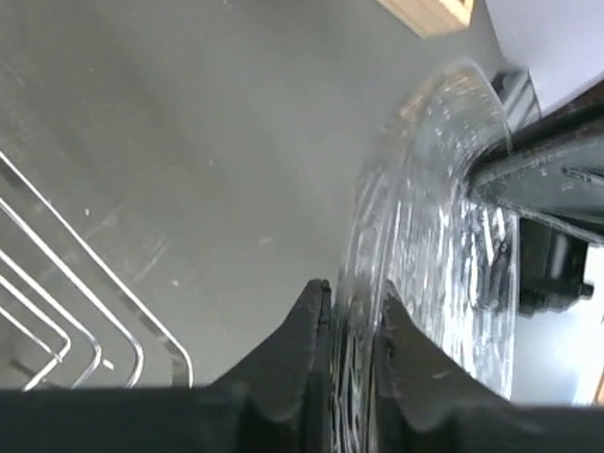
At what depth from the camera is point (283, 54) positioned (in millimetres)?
414

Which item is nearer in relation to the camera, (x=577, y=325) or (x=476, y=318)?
(x=476, y=318)

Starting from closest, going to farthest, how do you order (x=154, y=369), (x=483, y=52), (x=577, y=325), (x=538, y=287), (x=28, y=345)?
(x=28, y=345), (x=154, y=369), (x=538, y=287), (x=483, y=52), (x=577, y=325)

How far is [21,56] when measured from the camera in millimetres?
291

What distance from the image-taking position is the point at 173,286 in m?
0.359

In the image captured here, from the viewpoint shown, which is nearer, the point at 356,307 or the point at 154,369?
the point at 356,307

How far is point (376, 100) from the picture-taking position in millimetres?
493

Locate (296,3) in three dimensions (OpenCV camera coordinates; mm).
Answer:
(-4, -171, 420)

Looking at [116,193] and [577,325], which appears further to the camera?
[577,325]

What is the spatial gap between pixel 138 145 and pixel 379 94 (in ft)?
0.793

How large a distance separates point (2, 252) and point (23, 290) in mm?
23

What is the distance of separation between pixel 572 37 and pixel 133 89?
0.558 meters

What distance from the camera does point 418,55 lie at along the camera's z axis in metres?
0.537

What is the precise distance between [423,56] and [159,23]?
0.953 ft

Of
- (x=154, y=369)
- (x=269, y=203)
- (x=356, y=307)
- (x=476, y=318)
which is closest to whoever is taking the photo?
(x=356, y=307)

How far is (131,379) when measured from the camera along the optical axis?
0.340 meters

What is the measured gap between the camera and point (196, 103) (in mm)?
364

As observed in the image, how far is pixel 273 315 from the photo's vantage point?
1.380ft

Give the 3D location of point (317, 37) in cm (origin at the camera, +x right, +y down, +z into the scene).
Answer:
(1.3, -15.1, 43.7)

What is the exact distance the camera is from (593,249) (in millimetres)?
449

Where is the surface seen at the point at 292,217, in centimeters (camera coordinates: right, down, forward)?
(-0.7, -0.7, 42.9)

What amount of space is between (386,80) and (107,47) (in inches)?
10.35

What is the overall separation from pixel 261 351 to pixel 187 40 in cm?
30.3
